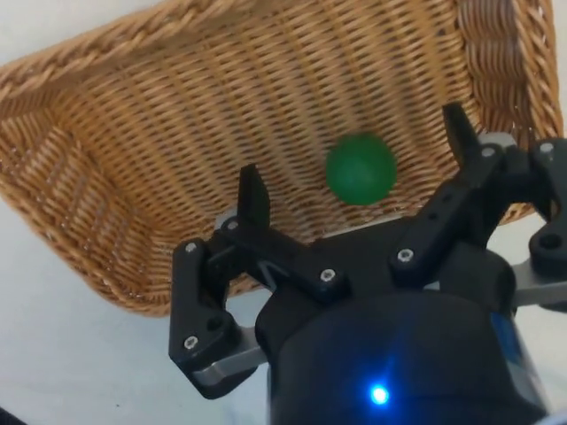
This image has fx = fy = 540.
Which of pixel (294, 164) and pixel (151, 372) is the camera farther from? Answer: pixel (151, 372)
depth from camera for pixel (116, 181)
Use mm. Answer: about 365 mm
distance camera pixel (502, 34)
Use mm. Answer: about 269 mm
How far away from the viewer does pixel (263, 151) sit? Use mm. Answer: about 350 mm
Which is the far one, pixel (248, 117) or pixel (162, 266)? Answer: pixel (162, 266)
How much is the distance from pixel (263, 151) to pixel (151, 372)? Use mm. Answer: about 304 mm
